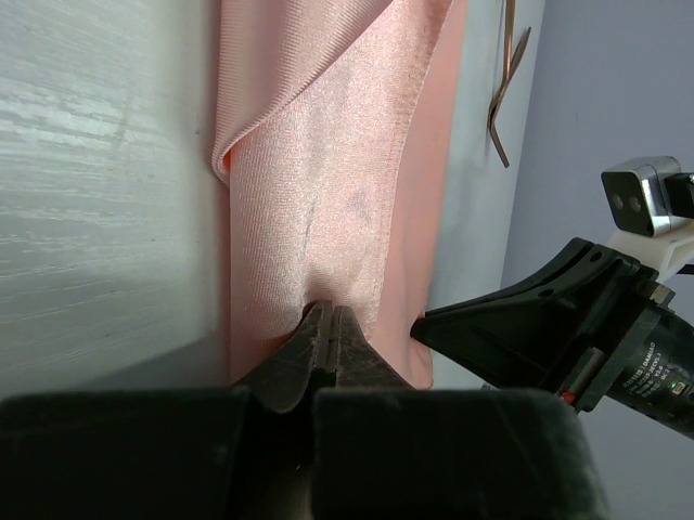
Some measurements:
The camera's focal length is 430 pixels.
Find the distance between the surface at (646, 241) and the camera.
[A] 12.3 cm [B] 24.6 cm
[B] 24.6 cm

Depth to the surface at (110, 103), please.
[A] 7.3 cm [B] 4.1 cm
[A] 7.3 cm

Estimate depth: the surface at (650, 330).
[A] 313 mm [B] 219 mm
[B] 219 mm

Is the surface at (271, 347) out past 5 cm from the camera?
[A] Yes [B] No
[A] Yes

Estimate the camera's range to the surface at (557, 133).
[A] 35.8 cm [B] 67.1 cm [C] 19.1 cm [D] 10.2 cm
[B] 67.1 cm

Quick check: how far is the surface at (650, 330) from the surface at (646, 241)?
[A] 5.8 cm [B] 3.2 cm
[A] 5.8 cm

